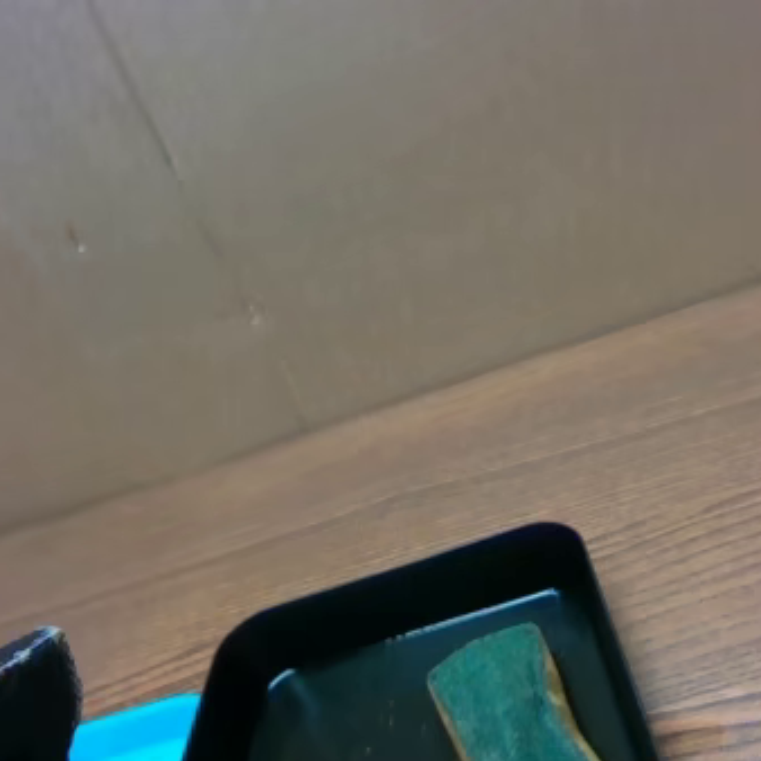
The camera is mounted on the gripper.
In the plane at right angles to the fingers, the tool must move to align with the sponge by 2.8 centimeters to the right and 14.8 centimeters down.
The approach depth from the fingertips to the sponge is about 13.9 centimeters.
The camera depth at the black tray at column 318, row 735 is 34.0 centimeters.
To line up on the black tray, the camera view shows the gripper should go down.
